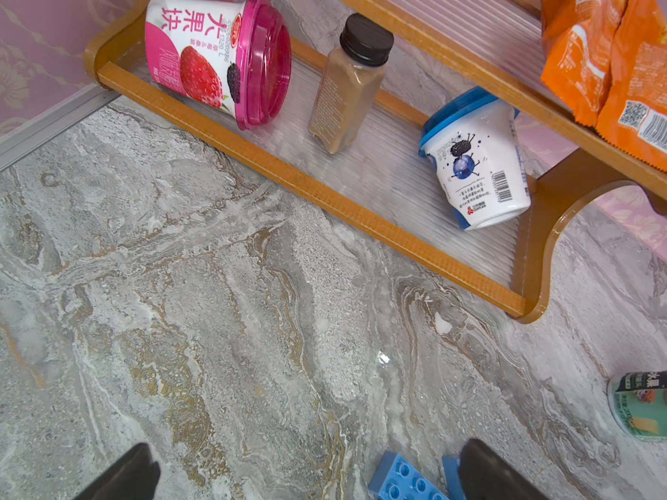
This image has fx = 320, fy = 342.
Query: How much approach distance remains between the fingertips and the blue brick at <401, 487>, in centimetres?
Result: 8 centimetres
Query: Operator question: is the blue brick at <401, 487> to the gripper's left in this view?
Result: no
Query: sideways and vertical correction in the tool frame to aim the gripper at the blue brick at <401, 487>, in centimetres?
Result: right by 7 centimetres, then down by 15 centimetres
